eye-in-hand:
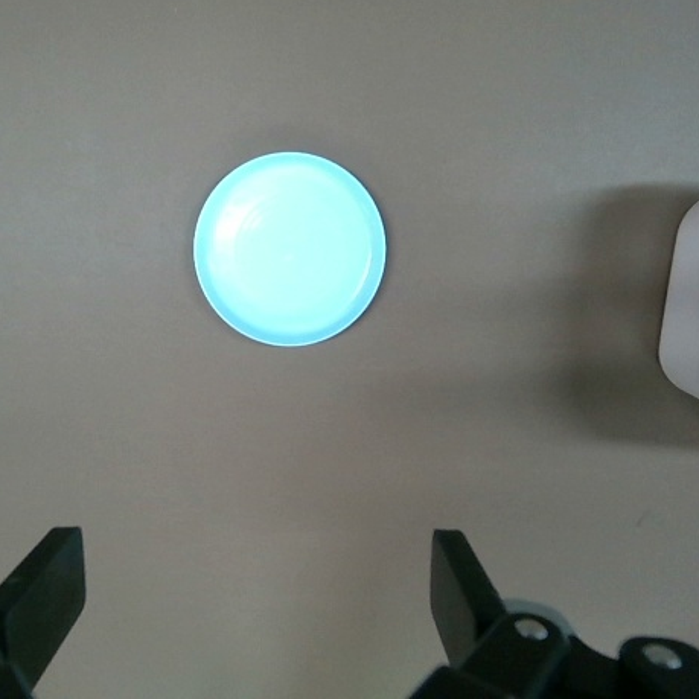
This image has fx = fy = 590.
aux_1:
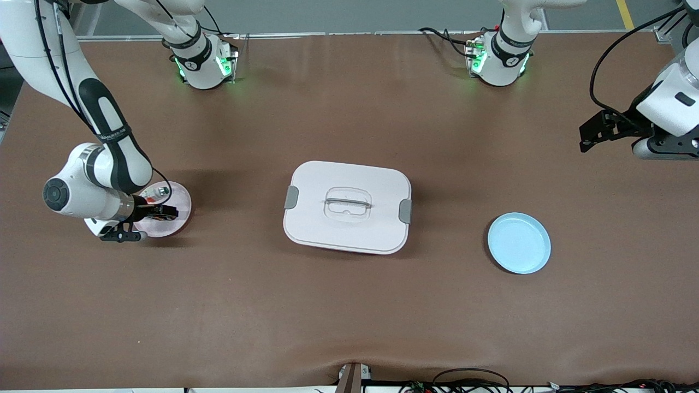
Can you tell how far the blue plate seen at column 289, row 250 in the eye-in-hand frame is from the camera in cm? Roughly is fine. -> 58
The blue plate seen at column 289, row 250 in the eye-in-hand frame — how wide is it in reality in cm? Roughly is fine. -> 18
